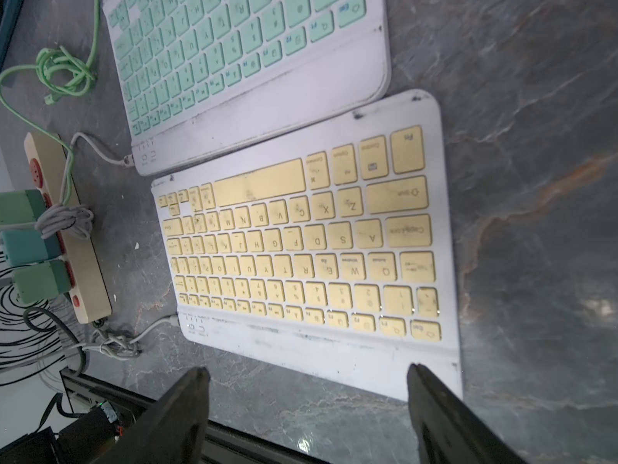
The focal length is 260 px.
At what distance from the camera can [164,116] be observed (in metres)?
0.215

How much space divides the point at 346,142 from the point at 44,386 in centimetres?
84.1

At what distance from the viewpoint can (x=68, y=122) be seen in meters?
0.336

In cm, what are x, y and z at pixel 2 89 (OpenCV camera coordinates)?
(-54.8, -23.8, 46.2)

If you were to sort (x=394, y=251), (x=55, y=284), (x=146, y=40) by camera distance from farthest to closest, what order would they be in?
(x=55, y=284) > (x=146, y=40) > (x=394, y=251)

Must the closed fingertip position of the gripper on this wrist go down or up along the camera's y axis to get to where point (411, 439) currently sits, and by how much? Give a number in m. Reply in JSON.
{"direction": "down", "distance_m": 0.062}

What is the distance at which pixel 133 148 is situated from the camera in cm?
25.1

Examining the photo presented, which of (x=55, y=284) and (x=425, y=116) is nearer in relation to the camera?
(x=425, y=116)

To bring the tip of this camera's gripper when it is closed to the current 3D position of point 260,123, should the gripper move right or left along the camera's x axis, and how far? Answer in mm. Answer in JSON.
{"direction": "left", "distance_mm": 31}

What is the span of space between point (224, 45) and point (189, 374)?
0.178 m

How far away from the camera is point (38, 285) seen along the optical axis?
319 mm

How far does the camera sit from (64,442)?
0.371 m

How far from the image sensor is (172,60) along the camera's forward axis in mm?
198

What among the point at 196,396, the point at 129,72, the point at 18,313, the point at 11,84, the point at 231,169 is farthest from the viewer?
the point at 18,313

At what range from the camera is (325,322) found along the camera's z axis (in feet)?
0.542

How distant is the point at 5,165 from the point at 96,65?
1.861 ft

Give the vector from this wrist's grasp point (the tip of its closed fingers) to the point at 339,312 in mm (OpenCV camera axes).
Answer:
(18, -5, 62)

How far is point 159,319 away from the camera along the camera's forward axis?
0.292m

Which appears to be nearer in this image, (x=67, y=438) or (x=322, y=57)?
(x=322, y=57)

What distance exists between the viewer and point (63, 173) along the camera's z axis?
1.151ft

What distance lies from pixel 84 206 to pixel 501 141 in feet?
1.427

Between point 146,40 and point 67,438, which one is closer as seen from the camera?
point 146,40

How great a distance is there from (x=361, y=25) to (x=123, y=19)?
22.5 cm

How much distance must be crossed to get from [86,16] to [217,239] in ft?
0.878

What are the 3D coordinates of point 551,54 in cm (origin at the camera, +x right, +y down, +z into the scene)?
(8.8, -6.0, 9.3)

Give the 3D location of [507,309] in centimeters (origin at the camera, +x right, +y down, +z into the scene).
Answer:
(8.8, 3.2, 11.4)

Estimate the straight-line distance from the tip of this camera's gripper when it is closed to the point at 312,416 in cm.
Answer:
12.4
